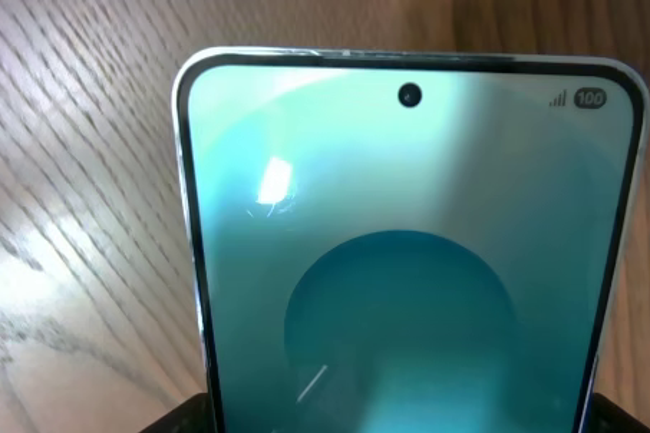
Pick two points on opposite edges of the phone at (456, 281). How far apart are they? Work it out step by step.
Real size ≈ 7.2 cm
Opposite edges: (195, 281), (611, 281)
Size in pixels = 611 − 195 = 416 px
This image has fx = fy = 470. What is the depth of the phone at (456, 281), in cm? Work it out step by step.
Depth = focal length × real size / size in pixels = 470 × 7.2 / 416 = 8.1 cm
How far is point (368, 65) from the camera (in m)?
0.070
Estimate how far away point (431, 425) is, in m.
0.090
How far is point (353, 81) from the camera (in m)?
0.071
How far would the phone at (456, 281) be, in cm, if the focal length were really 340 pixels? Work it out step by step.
Depth = focal length × real size / size in pixels = 340 × 7.2 / 416 = 5.9 cm
